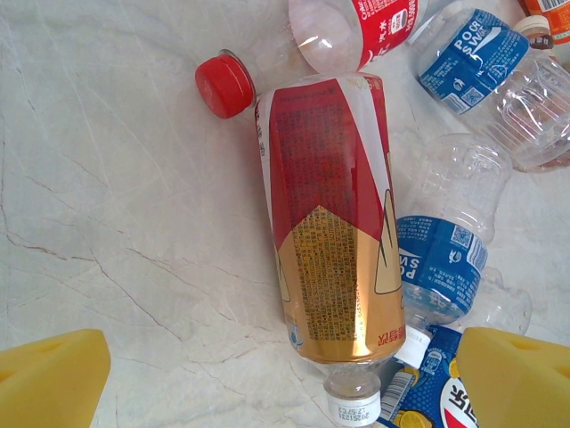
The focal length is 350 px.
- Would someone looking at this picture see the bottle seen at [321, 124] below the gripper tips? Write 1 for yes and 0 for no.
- 0.
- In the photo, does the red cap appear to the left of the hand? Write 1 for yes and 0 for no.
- 1
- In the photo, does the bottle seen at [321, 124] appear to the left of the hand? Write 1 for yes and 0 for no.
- 0
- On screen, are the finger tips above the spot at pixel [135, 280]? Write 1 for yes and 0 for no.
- 0.
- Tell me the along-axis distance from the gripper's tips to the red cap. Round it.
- Close to 4 in.
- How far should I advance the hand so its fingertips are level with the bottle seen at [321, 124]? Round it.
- Something like 4 in.
